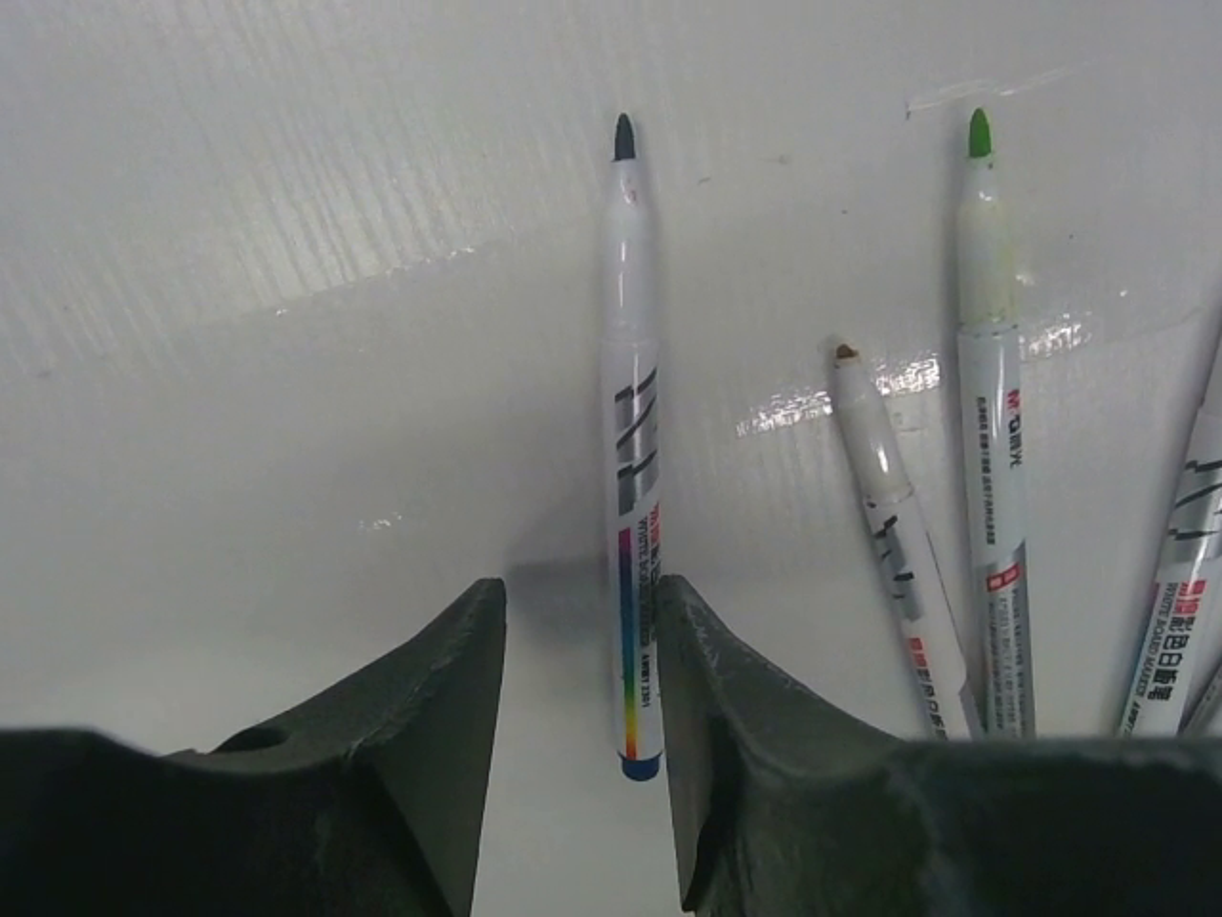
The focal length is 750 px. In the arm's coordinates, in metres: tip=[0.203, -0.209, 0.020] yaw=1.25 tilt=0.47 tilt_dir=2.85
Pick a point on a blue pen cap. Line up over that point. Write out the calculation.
Blue pen cap: at (646, 768)
Going straight down, the gripper lands at: (581, 574)
Gap right in the image ≈ 0.014 m
Gap up in the image ≈ -0.050 m
Image right, in the arm's axes = (cos(yaw), sin(yaw)) = (cos(1.25), sin(1.25)) = (0.315, 0.949)
Image up, in the arm's axes = (-sin(yaw), cos(yaw)) = (-0.949, 0.315)
Move = gap right · image right + gap up · image up = 0.014 · (0.315, 0.949) + (-0.050) · (-0.949, 0.315) = (0.052, -0.002) m
Goal = tip + move = (0.203, -0.209) + (0.052, -0.002) = (0.255, -0.211) m
Distance to move = √(0.052² + (-0.002)²) = 0.052 m
Already lined up (within 0.02 m)? 0.052 ≥ 0.02, so no
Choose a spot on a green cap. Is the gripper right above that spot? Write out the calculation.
Green cap: at (978, 134)
Going straight down, the gripper lands at: (581, 574)
Gap right in the image ≈ 0.066 m
Gap up in the image ≈ 0.084 m
Image right, in the arm's axes = (cos(yaw), sin(yaw)) = (cos(1.25), sin(1.25)) = (0.315, 0.949)
Image up, in the arm's axes = (-sin(yaw), cos(yaw)) = (-0.949, 0.315)
Move = gap right · image right + gap up · image up = 0.066 · (0.315, 0.949) + 0.084 · (-0.949, 0.315) = (-0.059, 0.089) m
Goal = tip + move = (0.203, -0.209) + (-0.059, 0.089) = (0.144, -0.120) m
Distance to move = √((-0.059)² + 0.089²) = 0.107 m
Lined up (within 0.02 m)? 0.107 ≥ 0.02, so no
